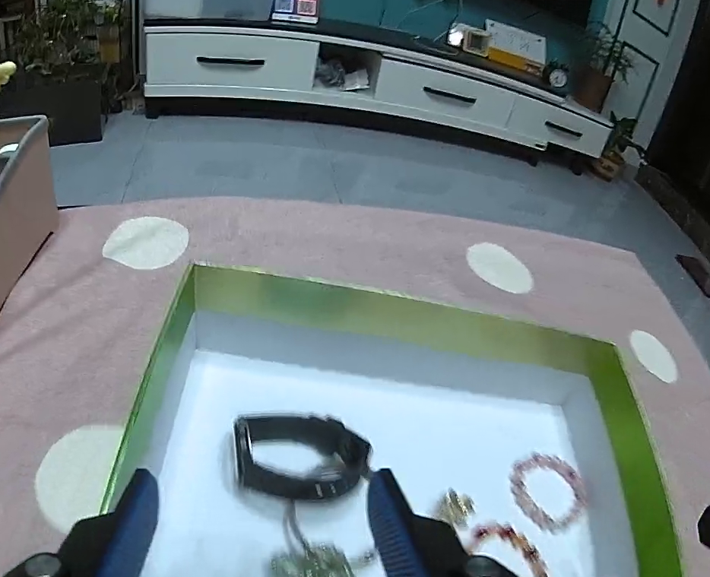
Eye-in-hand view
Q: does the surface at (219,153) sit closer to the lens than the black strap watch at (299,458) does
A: no
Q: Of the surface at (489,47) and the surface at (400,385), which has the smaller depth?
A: the surface at (400,385)
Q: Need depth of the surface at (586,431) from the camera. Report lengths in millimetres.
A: 290 millimeters
